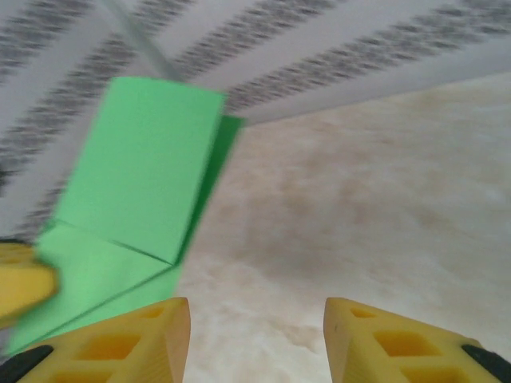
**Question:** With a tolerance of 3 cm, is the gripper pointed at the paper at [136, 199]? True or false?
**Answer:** false

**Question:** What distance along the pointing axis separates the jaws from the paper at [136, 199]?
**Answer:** about 0.096 m

